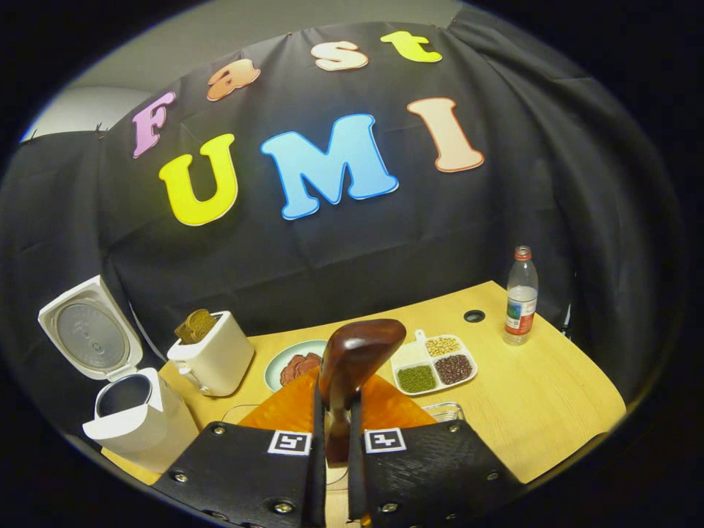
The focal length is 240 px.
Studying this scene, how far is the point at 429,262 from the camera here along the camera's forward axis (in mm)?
677

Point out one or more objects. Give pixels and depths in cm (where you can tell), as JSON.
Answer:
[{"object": "water bottle", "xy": [520, 297]}, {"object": "cooker", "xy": [138, 422]}, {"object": "dark wooden spoon", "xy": [358, 352]}, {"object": "wooden table", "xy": [545, 411]}, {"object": "white toaster", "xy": [214, 357], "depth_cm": 40.3}]

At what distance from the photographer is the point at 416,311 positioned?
618 millimetres

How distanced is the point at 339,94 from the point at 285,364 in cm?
87.7

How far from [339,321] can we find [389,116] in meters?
0.743

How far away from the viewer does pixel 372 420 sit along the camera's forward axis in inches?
3.21

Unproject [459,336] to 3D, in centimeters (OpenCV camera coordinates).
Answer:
(23.9, 17.9, 45.9)

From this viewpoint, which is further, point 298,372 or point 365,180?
point 365,180

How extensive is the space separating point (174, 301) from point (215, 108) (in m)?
0.852

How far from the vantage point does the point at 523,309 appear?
12.96 inches

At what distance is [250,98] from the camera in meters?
0.542

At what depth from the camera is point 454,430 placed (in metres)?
0.062

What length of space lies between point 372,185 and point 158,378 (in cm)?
74.5

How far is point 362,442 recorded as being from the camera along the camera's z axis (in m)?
0.064

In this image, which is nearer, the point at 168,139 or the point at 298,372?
the point at 298,372

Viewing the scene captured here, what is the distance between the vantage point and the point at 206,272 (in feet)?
2.327

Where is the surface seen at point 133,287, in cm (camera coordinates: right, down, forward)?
(-98.4, 11.8, 72.0)

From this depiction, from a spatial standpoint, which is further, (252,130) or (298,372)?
(252,130)
